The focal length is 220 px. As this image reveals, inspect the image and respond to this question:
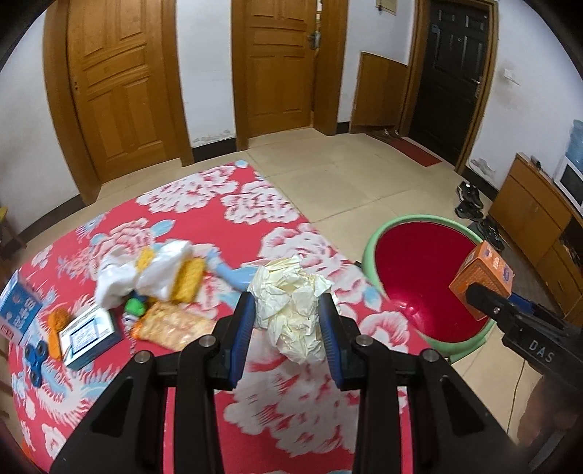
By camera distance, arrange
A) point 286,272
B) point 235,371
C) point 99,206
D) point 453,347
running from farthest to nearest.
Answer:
point 99,206 → point 453,347 → point 286,272 → point 235,371

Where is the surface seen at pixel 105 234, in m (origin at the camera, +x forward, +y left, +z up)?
(0.266, 0.290, 0.010)

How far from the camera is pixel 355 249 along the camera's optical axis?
0.994m

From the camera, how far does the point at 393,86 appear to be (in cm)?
174.1

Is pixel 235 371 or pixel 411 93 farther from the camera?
pixel 411 93

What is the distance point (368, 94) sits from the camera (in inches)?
68.60

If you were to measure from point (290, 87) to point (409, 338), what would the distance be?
2125 millimetres

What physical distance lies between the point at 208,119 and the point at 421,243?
1.552m

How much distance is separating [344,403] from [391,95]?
2.604 meters

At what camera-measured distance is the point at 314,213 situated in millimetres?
1157

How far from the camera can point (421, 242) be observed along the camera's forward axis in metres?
0.372

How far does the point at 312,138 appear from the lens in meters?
1.867

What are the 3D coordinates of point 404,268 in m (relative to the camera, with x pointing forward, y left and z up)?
(0.427, -0.244, -0.058)

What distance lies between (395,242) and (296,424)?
33.3 cm

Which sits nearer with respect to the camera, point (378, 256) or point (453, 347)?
point (453, 347)

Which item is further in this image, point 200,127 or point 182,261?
point 200,127

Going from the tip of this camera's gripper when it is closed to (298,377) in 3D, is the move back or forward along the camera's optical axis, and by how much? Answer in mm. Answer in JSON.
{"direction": "forward", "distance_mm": 30}

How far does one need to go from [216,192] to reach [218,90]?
1.367 meters

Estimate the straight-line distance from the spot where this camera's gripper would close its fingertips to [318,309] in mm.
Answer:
26

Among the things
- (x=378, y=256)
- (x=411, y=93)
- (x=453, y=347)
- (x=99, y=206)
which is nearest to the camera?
(x=453, y=347)

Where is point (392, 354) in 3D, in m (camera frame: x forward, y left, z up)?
(0.070, -0.039, -0.042)

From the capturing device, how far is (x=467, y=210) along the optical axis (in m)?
1.151

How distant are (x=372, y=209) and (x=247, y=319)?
122.0cm

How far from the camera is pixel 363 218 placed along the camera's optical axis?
1140 millimetres

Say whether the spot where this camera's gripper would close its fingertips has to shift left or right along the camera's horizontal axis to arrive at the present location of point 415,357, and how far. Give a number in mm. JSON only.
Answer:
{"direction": "right", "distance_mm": 49}

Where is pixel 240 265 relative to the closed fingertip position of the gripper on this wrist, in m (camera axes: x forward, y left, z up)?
(0.108, 0.052, 0.008)

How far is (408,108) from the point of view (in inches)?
76.08
